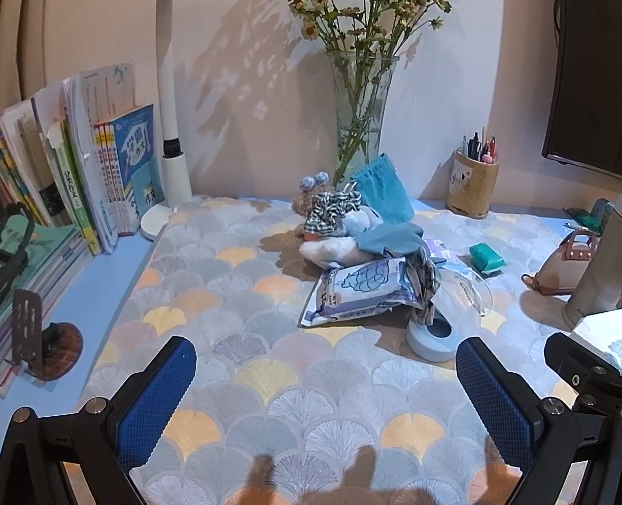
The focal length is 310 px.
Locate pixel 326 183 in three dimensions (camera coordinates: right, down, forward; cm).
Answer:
(2.0, -8.9, 39.4)

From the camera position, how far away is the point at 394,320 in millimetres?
337

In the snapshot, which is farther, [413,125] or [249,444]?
[413,125]

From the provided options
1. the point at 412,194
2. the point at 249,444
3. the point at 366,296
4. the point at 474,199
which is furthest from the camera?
the point at 412,194

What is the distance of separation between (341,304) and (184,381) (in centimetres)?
22.6

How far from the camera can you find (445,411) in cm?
23.8

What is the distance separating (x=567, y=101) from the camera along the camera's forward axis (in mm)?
388

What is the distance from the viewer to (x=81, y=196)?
0.382 meters

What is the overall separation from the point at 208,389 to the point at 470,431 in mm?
243

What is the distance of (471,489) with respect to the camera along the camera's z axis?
0.560 ft

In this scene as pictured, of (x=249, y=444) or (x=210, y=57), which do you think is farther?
(x=210, y=57)

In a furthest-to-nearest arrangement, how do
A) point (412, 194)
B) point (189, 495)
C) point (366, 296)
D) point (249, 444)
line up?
point (412, 194) → point (366, 296) → point (249, 444) → point (189, 495)

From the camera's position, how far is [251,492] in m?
0.181

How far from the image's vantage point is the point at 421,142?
553 millimetres

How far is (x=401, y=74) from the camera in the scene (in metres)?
0.478

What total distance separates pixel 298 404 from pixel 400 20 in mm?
490

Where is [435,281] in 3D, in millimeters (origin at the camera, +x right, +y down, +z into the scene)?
(115, 27, 273)

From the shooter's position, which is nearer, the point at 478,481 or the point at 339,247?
the point at 478,481

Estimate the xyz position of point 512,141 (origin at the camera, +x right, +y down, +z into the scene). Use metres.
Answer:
(0.434, -0.240, 0.539)

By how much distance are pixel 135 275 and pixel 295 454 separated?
0.317 metres

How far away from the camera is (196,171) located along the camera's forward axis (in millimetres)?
578

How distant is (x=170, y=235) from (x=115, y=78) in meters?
0.302

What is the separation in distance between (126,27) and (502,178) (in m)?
0.842
